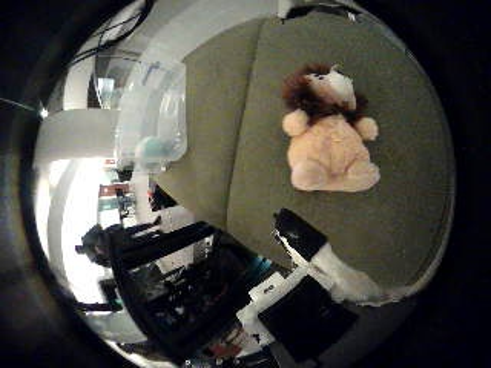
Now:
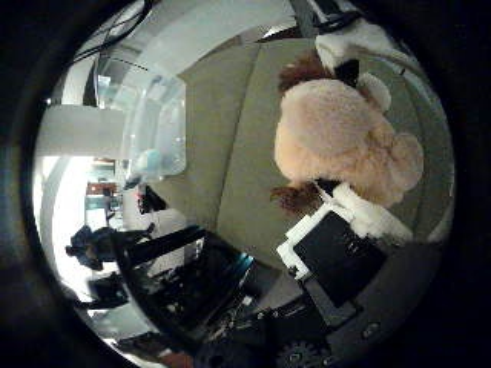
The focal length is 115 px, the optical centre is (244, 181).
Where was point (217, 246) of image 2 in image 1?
[228, 244]
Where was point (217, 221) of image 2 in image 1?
[226, 216]
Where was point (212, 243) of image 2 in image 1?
[223, 241]
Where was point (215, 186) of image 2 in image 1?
[222, 171]
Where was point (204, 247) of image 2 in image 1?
[215, 245]
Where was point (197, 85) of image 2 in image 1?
[197, 64]
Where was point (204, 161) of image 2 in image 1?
[208, 143]
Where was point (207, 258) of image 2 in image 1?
[219, 258]
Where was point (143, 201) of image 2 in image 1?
[154, 199]
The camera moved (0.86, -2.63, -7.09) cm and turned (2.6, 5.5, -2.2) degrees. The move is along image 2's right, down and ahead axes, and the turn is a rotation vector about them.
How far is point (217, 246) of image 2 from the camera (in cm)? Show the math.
Match in image 1: (228, 244)
Lens distortion: too large to triangulate
Depth by eye ≈ 45.7 cm
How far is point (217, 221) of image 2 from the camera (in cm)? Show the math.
Match in image 1: (226, 216)
Lens distortion: small
Without the rotation = (226, 216) rotated by (-2.6, -5.5, 2.2) degrees = (213, 222)
Parallax in x = 213 - 217 = -4 px, too small to triangulate
Depth by eye ≈ 33.1 cm
